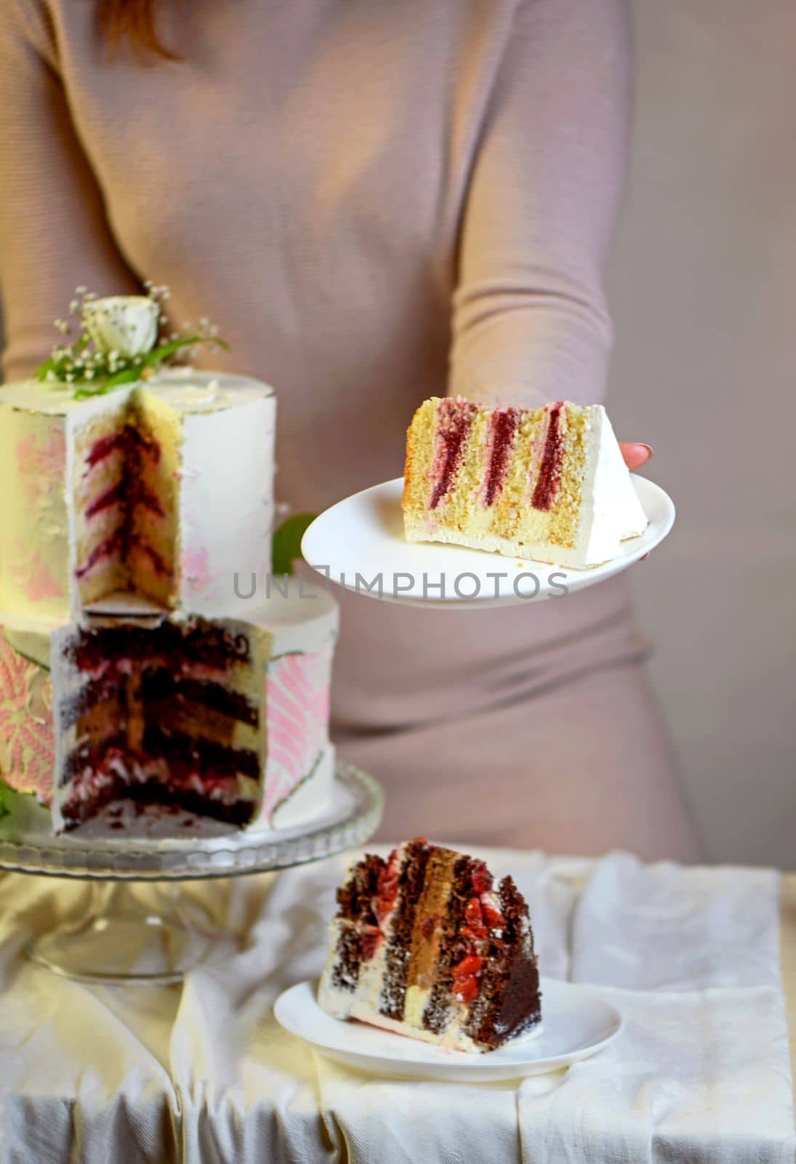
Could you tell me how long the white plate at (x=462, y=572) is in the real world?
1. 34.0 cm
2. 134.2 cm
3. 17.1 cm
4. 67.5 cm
3.
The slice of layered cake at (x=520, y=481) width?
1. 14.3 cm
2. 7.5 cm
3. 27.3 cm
2.
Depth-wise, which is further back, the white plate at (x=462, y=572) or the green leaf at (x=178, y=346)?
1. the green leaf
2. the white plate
1.
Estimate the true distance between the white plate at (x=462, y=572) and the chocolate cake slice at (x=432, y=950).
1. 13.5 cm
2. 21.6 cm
2.
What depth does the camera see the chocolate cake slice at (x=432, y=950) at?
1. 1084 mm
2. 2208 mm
1.
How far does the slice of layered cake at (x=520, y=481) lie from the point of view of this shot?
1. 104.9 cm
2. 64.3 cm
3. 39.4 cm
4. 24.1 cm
1.
